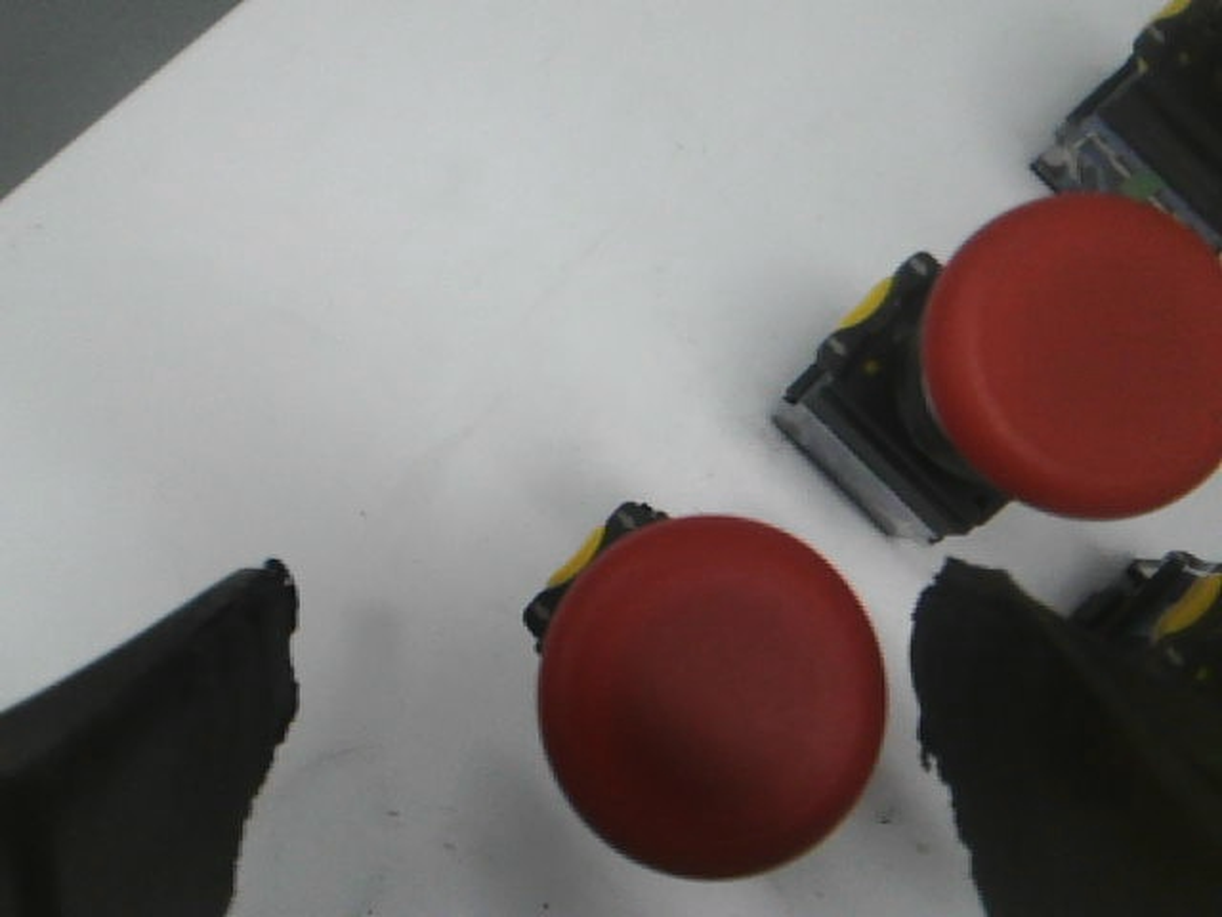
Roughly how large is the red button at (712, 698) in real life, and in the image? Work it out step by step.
Real size ≈ 3.7 cm
Edges: (712, 518), (712, 875)
Apparent size = 875 - 518 = 357 px
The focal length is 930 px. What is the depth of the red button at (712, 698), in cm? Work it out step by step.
Depth = focal length * real size / apparent size = 930 * 3.7 / 357 = 9.6 cm
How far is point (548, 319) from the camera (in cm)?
18.1
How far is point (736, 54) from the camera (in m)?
0.19
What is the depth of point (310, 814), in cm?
16.6
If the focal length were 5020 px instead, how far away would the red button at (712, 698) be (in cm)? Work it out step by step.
Depth = focal length * real size / apparent size = 5020 * 3.7 / 357 = 52.0 cm
